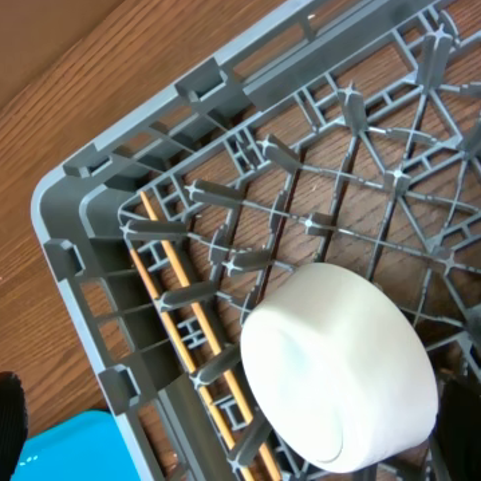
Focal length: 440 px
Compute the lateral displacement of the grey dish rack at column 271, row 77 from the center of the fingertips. Right by 0.025 meters
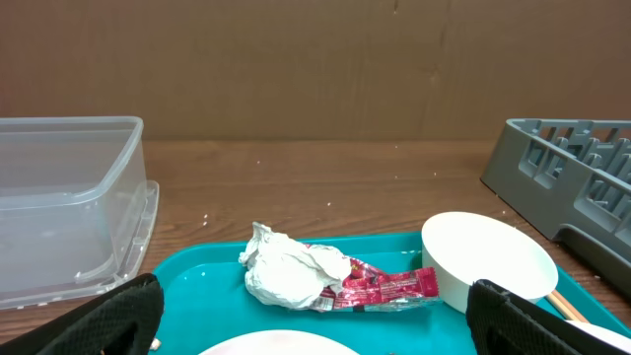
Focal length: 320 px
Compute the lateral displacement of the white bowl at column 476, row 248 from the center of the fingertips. Right by 0.158 meters
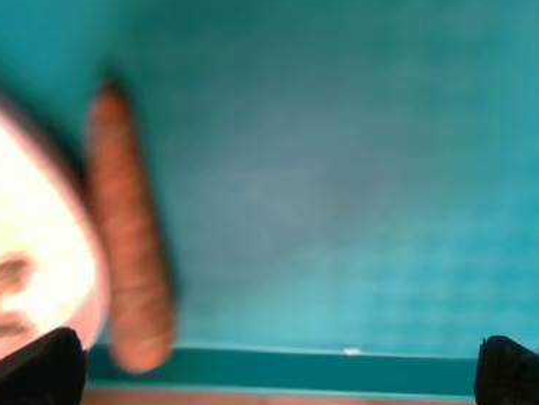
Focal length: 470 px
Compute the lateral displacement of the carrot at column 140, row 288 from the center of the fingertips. Left by 0.055 meters
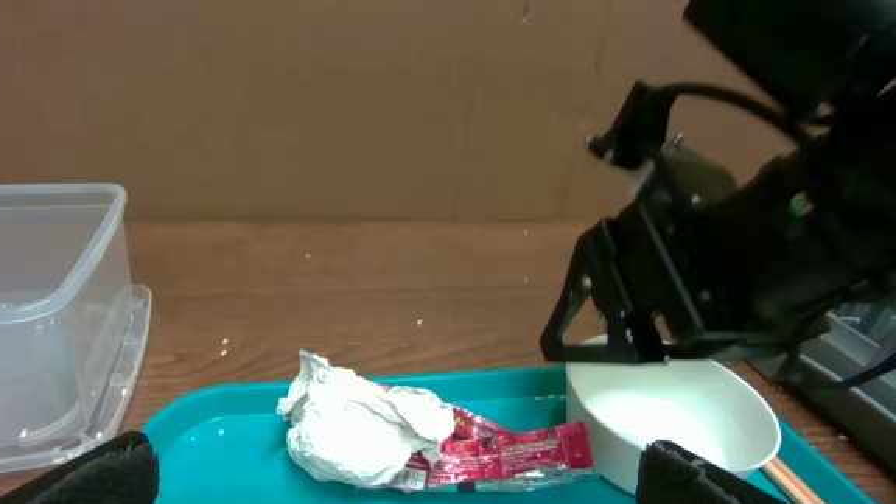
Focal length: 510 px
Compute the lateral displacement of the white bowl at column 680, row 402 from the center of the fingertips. Right by 0.182 meters
